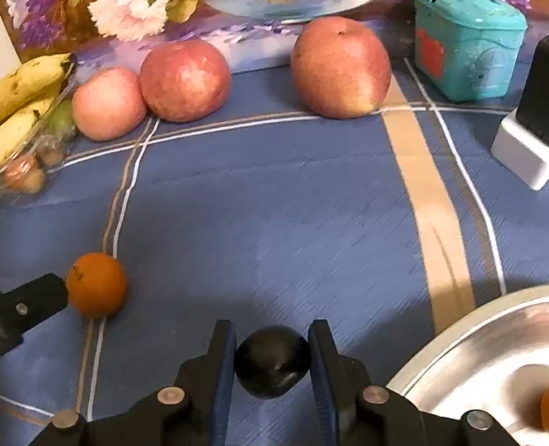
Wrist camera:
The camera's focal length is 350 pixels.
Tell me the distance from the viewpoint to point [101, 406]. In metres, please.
0.159 m

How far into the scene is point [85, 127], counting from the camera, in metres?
0.269 m

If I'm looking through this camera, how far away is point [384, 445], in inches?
2.3 in

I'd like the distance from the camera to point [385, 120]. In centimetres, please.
24.1 cm

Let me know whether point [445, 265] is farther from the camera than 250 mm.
no

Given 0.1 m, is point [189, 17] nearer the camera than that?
no

